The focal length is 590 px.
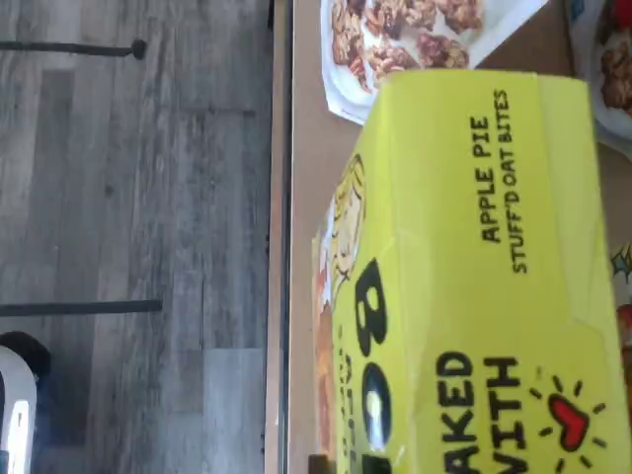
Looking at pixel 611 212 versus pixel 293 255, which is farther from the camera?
pixel 611 212

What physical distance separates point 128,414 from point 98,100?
1.784 ft

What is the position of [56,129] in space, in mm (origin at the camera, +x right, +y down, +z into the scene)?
(-463, -204, 1038)

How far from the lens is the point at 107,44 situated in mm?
1091

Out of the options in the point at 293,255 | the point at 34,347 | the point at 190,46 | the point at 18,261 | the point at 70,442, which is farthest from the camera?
the point at 190,46

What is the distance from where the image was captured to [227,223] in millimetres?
1032

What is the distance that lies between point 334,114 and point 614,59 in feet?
0.432

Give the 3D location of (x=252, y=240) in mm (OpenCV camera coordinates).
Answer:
(-125, -13, 1031)

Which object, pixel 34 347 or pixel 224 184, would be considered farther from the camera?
pixel 224 184

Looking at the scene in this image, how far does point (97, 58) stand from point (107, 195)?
26.1 centimetres

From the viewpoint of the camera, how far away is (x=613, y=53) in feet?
0.906

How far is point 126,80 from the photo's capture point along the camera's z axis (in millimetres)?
1076

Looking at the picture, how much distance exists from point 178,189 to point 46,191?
0.705ft

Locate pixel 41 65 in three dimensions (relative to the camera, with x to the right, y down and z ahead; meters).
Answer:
(-0.503, -0.324, 1.067)

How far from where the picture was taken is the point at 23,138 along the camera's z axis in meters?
1.029

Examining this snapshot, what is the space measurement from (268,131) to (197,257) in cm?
26.4

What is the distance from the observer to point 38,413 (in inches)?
36.23

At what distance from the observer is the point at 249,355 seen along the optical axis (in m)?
0.980

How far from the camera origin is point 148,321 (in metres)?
0.974

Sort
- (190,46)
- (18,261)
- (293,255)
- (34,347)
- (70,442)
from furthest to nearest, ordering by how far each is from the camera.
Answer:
1. (190,46)
2. (18,261)
3. (70,442)
4. (34,347)
5. (293,255)

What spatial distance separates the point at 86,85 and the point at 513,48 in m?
0.932

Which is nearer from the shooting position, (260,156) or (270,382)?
(270,382)

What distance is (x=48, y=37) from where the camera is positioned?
1.082m
